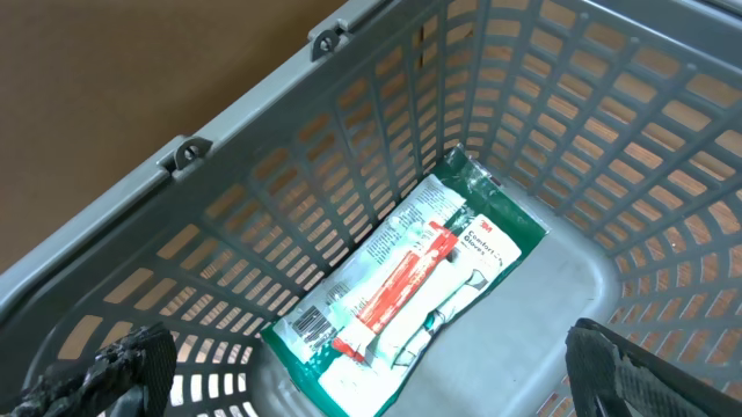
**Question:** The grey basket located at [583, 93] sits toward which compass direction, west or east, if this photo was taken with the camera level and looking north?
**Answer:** east

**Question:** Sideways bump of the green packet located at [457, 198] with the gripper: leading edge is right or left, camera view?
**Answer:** right

